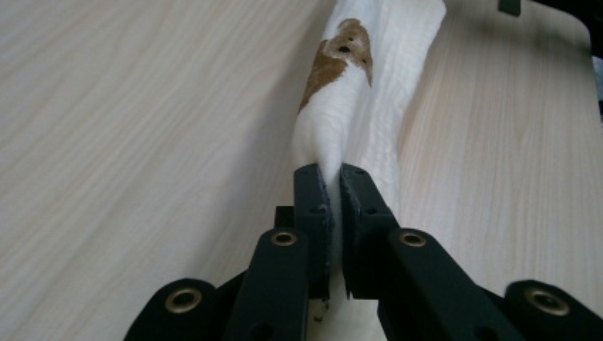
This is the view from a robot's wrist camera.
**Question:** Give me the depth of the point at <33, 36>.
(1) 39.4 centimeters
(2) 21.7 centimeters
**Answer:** (2)

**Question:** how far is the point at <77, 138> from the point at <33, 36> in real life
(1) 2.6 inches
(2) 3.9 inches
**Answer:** (2)

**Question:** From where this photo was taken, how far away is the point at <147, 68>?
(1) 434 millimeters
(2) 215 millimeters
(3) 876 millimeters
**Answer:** (2)

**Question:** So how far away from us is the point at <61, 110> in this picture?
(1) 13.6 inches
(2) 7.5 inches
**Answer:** (2)

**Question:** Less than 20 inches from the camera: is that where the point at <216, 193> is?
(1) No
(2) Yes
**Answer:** (2)

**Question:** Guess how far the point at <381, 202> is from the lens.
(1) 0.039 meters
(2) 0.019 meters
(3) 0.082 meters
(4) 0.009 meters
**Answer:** (3)

